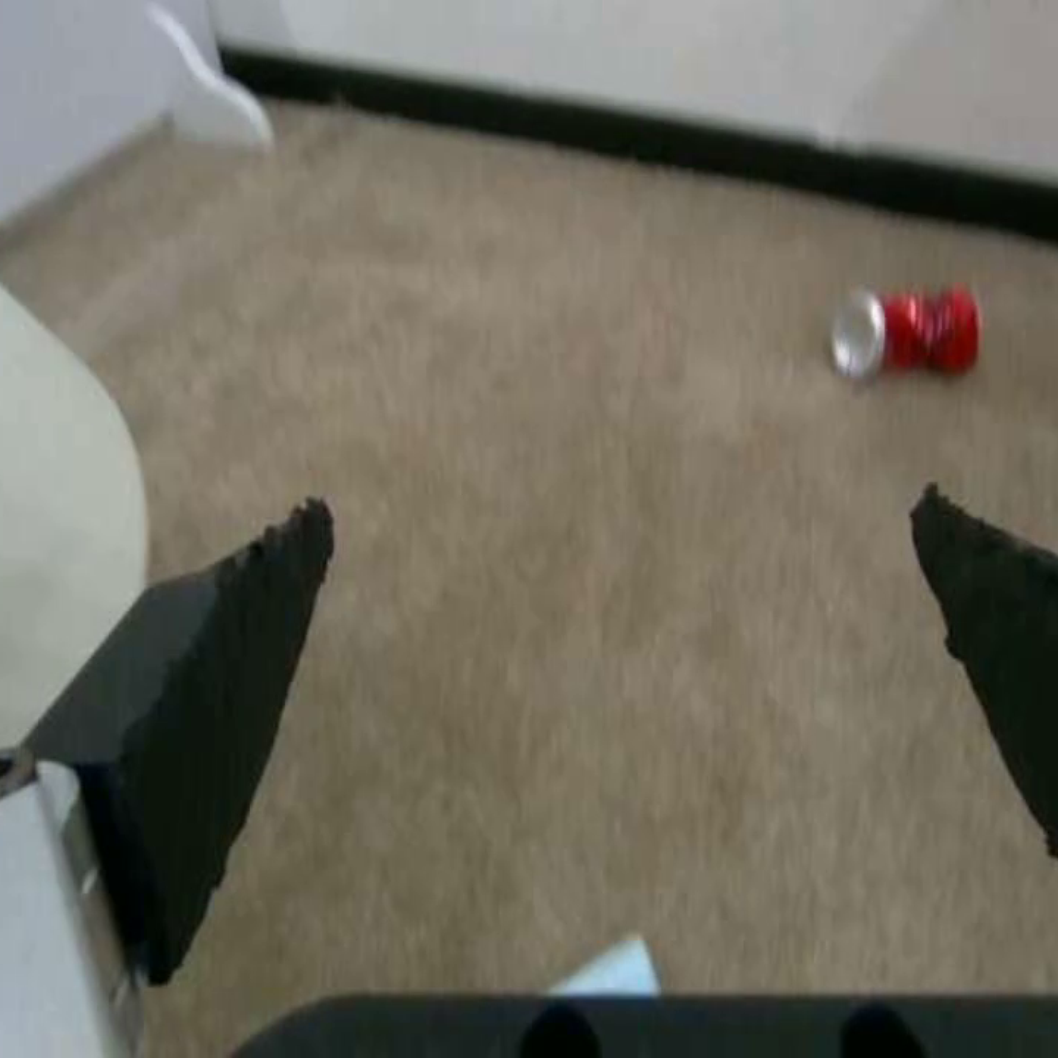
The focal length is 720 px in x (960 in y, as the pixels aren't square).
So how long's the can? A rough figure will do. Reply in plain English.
Best guess, 12 centimetres.
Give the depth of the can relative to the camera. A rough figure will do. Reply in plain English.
Maybe 61 centimetres.
